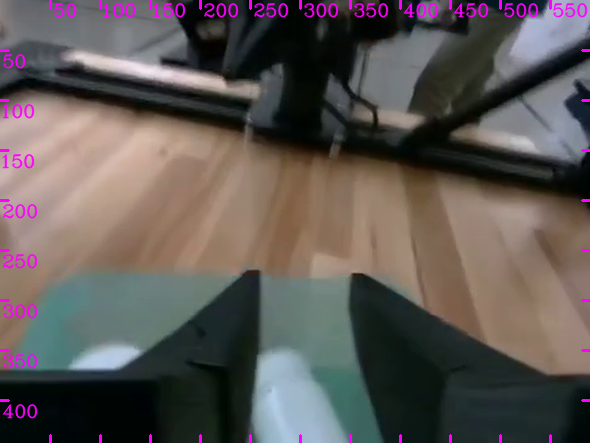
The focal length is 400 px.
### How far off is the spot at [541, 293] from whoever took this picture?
0.346 m.

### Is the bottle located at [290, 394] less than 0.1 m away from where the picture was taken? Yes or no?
No.

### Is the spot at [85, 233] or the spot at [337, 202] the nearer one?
The spot at [85, 233].

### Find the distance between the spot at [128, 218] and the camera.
0.337 m.

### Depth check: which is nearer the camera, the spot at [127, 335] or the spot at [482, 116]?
The spot at [127, 335].

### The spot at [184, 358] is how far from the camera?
0.060 m.

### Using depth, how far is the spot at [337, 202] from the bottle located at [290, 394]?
0.247 m.

